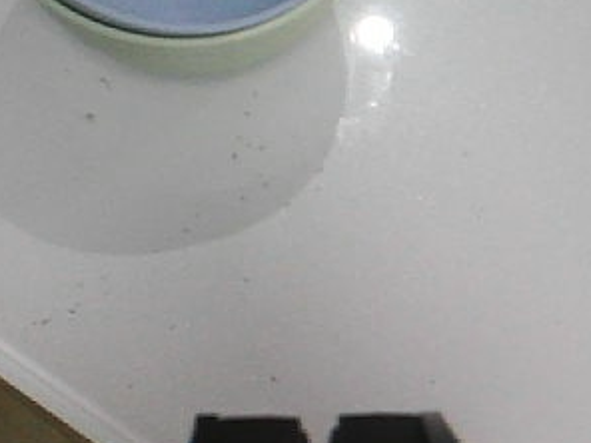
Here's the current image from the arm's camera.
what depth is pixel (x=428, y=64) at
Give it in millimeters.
380 millimeters
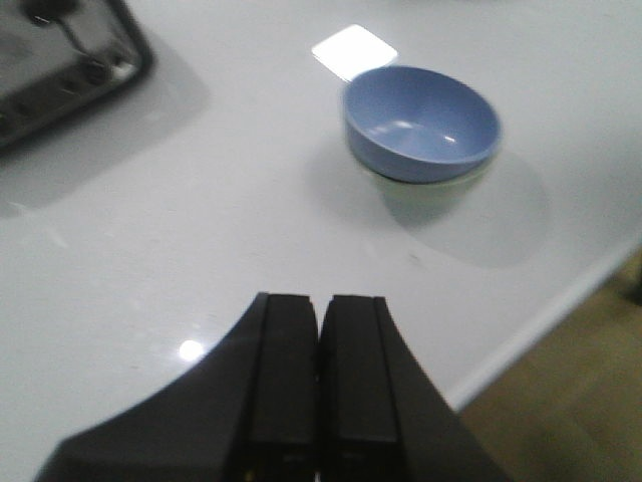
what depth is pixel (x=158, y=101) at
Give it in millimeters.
587 millimeters
